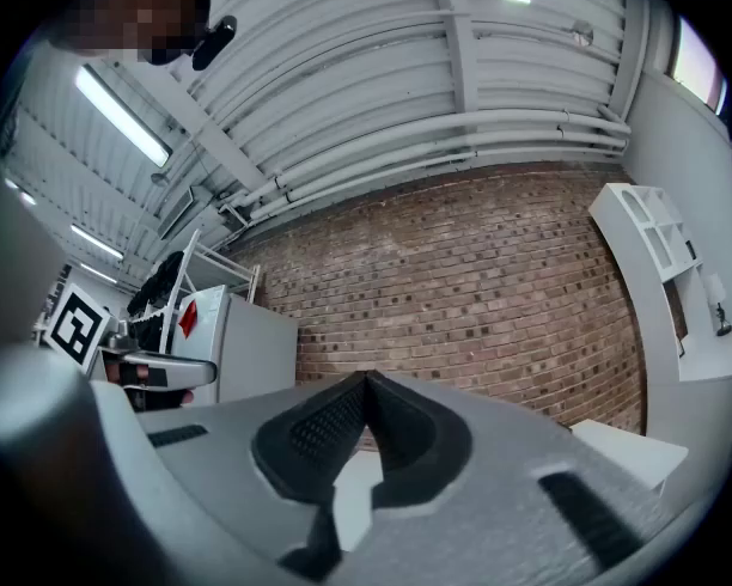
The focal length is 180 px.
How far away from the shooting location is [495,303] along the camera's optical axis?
0.816 metres

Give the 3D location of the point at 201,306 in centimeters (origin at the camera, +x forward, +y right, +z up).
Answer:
(66.2, -75.6, -7.4)

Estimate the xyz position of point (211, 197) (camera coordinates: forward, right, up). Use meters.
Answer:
(1.451, -1.698, 1.012)

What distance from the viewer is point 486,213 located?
97.6cm

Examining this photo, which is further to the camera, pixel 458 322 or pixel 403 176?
pixel 403 176

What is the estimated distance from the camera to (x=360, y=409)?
99 mm

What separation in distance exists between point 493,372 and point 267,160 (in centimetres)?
233.7

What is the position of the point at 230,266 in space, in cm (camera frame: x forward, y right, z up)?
(136.3, -120.1, 22.4)

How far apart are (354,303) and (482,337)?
0.733 meters

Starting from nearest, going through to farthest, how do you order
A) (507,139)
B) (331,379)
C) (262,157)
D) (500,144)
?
(331,379) < (507,139) < (500,144) < (262,157)

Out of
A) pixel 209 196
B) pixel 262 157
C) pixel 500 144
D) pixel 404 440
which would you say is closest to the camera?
pixel 404 440

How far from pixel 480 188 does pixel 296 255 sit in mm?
1523

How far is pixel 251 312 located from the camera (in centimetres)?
78.0

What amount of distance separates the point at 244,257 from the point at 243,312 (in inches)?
53.34

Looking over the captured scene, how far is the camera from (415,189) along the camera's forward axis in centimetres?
123.1

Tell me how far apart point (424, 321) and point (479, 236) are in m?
0.618

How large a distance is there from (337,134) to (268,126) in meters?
0.604

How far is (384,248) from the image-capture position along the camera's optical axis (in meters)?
1.152

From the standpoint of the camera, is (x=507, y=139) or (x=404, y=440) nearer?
(x=404, y=440)

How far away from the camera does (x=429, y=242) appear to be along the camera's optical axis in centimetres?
105.5

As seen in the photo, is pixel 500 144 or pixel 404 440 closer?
pixel 404 440

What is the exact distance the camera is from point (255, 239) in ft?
5.842

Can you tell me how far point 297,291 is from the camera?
1.294m
